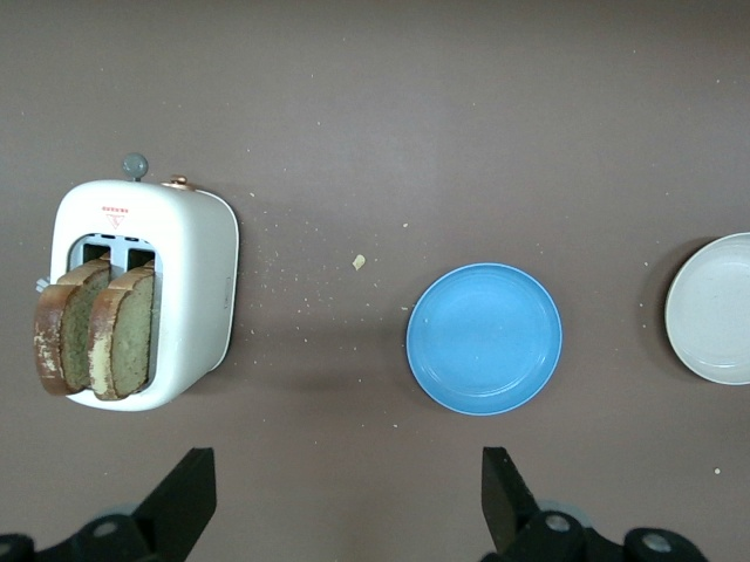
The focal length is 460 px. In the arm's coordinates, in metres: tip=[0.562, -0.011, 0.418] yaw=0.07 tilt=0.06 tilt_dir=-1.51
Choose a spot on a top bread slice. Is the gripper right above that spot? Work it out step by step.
Top bread slice: at (66, 301)
Going straight down, the gripper lands at: (371, 284)
Error right in the picture ≈ -0.240 m
Error up in the picture ≈ 0.025 m (measured in the arm's xy plane; from this camera angle, the point appears below the landing spot)
Picture right, in the arm's axes = (cos(yaw), sin(yaw)) = (cos(0.07), sin(0.07)) = (0.998, 0.070)
Picture up, in the arm's axes = (-sin(yaw), cos(yaw)) = (-0.070, 0.998)
Move = error right * picture right + error up * picture up = -0.240 * (0.998, 0.070) + 0.025 * (-0.070, 0.998) = (-0.241, 0.008) m
Target = tip + move = (0.562, -0.011) + (-0.241, 0.008) = (0.321, -0.003) m
Length of the move = sqrt((-0.241)^2 + 0.008^2) = 0.241 m
Lined up (within 0.02 m)? 0.241 >= 0.02, so no
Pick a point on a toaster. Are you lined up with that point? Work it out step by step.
Toaster: at (172, 225)
Going straight down, the gripper lands at: (371, 284)
Error right in the picture ≈ -0.179 m
Error up in the picture ≈ 0.083 m
Picture right, in the arm's axes = (cos(yaw), sin(yaw)) = (cos(0.07), sin(0.07)) = (0.998, 0.070)
Picture up, in the arm's axes = (-sin(yaw), cos(yaw)) = (-0.070, 0.998)
Move = error right * picture right + error up * picture up = -0.179 * (0.998, 0.070) + 0.083 * (-0.070, 0.998) = (-0.184, 0.070) m
Target = tip + move = (0.562, -0.011) + (-0.184, 0.070) = (0.378, 0.059) m
Length of the move = sqrt((-0.184)^2 + 0.070^2) = 0.197 m
Lined up (within 0.02 m)? 0.197 >= 0.02, so no
